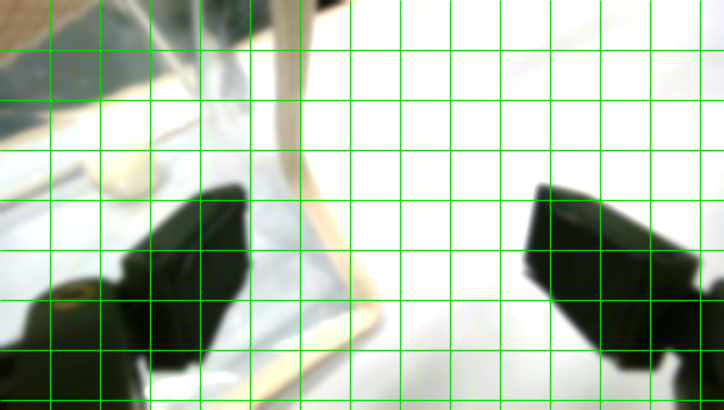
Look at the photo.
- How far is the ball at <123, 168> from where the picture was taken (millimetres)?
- 239 mm
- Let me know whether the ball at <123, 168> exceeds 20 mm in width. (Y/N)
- Y
